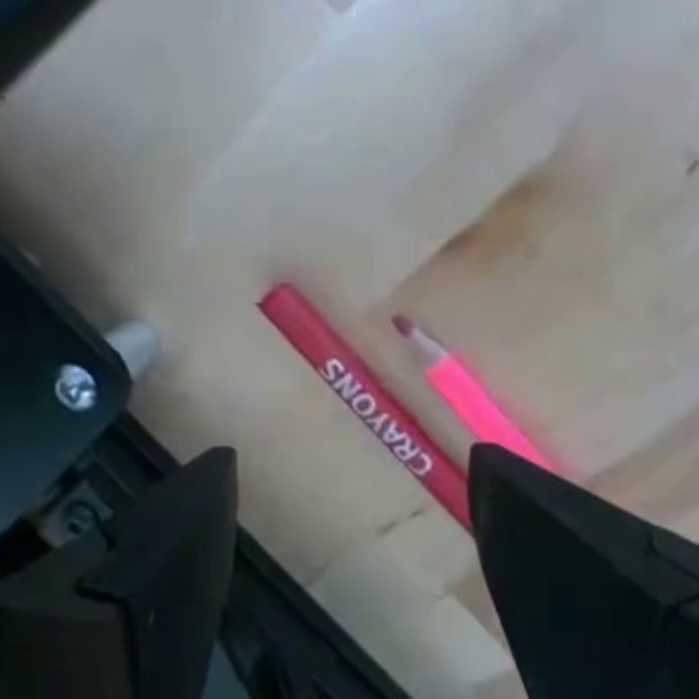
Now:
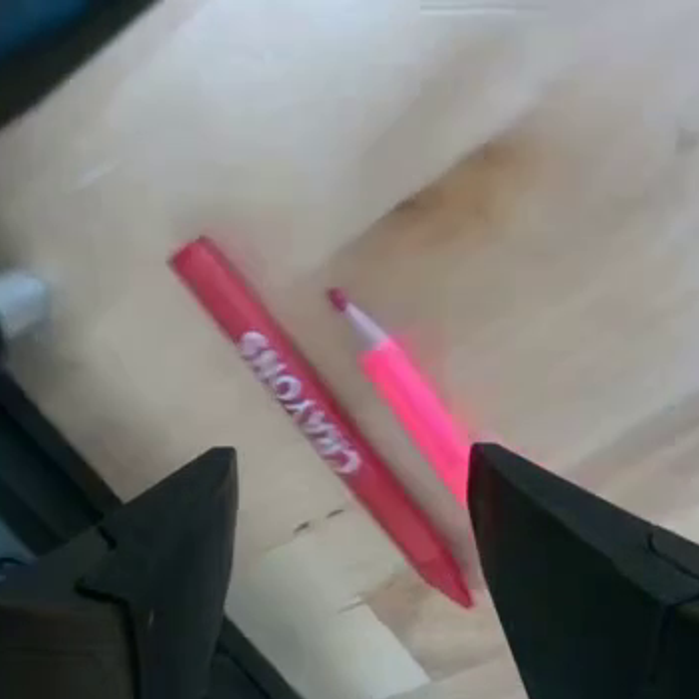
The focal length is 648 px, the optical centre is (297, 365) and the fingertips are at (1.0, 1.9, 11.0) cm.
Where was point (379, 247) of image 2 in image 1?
[434, 279]
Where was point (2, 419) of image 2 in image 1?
[128, 448]
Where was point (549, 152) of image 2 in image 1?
[573, 182]
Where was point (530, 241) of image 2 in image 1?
[564, 260]
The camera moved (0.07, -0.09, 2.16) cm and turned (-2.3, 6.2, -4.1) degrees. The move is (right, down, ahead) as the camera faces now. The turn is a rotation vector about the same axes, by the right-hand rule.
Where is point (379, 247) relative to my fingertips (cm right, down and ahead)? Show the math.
Match in image 1: (434, 279)
Lens distortion: small
Without the rotation = (434, 279) rotated by (2.3, -6.2, 4.1) degrees = (369, 262)
Parallax in y = 262 - 247 = 15 px
Pixels from centre = 262 - 365 = -103 px
Depth = (focal length · move down - pixels from centre · move ahead) / parallax = (648 · (-0.09) - (-103) · 2.16) / 15 = (-58.32 - (-222.48)) / 15 = 164.16 / 15 = 10.9 cm
Right of the camera = (x - centre x) · depth / focal length = (379 - 297) · 10.9 / 648 = 1.4 cm
Down from the camera = (y - centre y) · depth / focal length = (247 - 365) · 10.9 / 648 = -2.0 cm
Offset = (right, down, depth) - fingertips = (1.4, -2.0, 10.9) - (1.0, 1.9, 11.0) = (0.4, -3.9, -0.1) cm
Would closing now pinch that exact spot? no
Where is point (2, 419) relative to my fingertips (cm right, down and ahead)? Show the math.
Match in image 1: (128, 448)
Lens distortion: small
Without the rotation = (128, 448) rotated by (2.3, -6.2, 4.1) degrees = (47, 409)
Parallax in x = 47 - 2 = 45 px
Pixels from centre = 47 - 297 = -250 px
Depth = (focal length · move right - pixels from centre · move ahead) / parallax = (648 · 0.07 - (-250) · 2.16) / 45 = (45.36 - (-540)) / 45 = 585.36 / 45 = 13.0 cm
Right of the camera = (x - centre x) · depth / focal length = (2 - 297) · 13.0 / 648 = -5.9 cm
Down from the camera = (y - centre y) · depth / focal length = (419 - 365) · 13.0 / 648 = 1.1 cm
Offset = (right, down, depth) - fingertips = (-5.9, 1.1, 13.0) - (1.0, 1.9, 11.0) = (-6.9, -0.8, 2.0) cm
Would closing now pinch that exact spot? no
